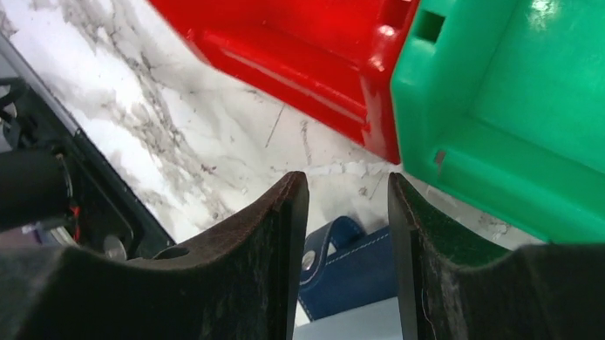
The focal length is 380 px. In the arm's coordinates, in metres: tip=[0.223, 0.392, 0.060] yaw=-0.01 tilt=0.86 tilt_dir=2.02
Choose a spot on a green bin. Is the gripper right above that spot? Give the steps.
Green bin: pixel (559, 85)
Where the gripper would land: (390, 161)
Error right in the image ≈ 0.073 m
Error up in the image ≈ 0.036 m
Image right, in the arm's axes = (cos(yaw), sin(yaw)) = (cos(-0.01), sin(-0.01)) = (1.000, -0.010)
Image up, in the arm's axes = (-sin(yaw), cos(yaw)) = (0.010, 1.000)
Move = error right × image right + error up × image up = 0.073 × (1.000, -0.010) + 0.036 × (0.010, 1.000) = (0.073, 0.035) m
New position = tip + move = (0.223, 0.392) + (0.073, 0.035) = (0.296, 0.427) m
Distance to move = √(0.073² + 0.035²) = 0.081 m
Lined up (within 0.02 m)? 0.081 ≥ 0.02, so no
